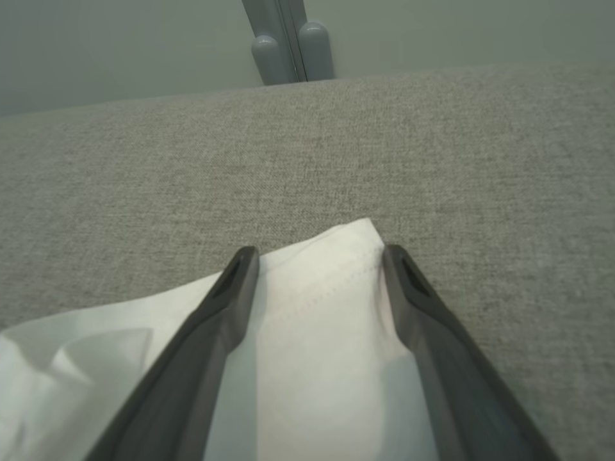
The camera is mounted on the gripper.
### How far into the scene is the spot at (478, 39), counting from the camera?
It's roughly 13.6 inches from the lens.

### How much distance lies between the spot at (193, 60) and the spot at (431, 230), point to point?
My estimate is 16.3 inches.

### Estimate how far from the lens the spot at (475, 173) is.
4.3 inches.

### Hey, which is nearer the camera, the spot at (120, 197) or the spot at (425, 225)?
Looks like the spot at (425, 225).

